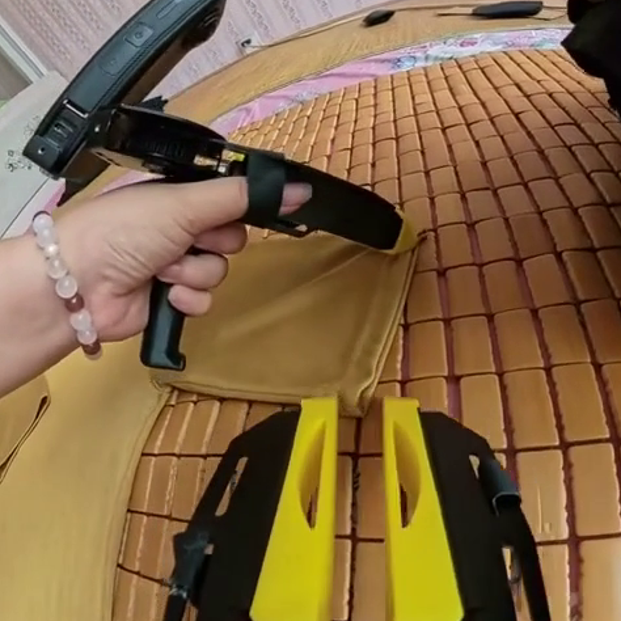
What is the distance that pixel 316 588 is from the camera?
0.053m

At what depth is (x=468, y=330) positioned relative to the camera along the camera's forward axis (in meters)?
0.165

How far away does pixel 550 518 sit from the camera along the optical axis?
0.098 meters

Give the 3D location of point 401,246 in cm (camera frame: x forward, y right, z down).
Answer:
(21.4, 5.2, -3.9)

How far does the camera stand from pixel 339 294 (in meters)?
0.216

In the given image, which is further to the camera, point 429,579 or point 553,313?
point 553,313

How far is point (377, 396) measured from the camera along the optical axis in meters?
0.163

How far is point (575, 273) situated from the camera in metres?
0.157

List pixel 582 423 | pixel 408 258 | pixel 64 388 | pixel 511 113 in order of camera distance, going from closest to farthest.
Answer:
pixel 582 423, pixel 408 258, pixel 511 113, pixel 64 388

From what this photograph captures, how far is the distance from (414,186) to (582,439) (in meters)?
0.204

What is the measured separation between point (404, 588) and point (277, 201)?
15.7 cm

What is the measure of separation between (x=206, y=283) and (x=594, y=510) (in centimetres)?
20.0

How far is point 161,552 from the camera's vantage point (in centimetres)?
16.2

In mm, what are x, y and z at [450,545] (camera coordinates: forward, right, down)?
(58, 27, 45)

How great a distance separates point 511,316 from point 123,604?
26.4 cm

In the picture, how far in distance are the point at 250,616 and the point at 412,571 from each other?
0.031m

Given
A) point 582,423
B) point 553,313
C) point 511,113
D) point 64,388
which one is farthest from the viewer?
point 64,388

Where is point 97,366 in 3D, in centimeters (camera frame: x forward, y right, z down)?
(31.6, -20.1, 4.2)

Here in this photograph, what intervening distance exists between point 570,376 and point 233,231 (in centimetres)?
16.9

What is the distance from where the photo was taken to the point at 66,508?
0.729ft

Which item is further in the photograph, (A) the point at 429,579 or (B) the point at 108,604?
(B) the point at 108,604

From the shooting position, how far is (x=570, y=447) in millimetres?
110

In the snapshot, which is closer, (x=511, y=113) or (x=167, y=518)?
(x=167, y=518)
